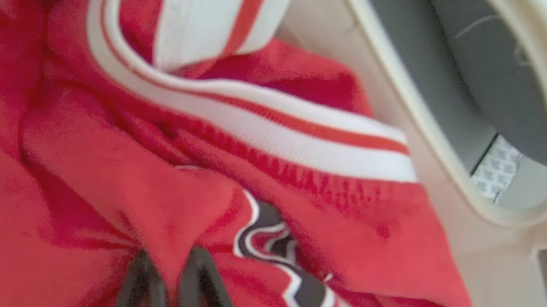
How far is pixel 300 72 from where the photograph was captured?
5.25 inches

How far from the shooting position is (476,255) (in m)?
0.16

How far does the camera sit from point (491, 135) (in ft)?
1.34

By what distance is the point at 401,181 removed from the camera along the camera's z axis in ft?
0.42

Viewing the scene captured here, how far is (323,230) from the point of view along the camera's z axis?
0.394 feet

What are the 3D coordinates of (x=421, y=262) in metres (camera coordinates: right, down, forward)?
(0.037, 0.028, 0.132)

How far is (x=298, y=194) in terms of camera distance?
12.1 centimetres

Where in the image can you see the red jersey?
[142, 174]

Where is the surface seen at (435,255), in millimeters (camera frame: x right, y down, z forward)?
(42, 27, 136)

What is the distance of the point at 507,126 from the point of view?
374 millimetres

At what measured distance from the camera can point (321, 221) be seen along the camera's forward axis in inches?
4.75
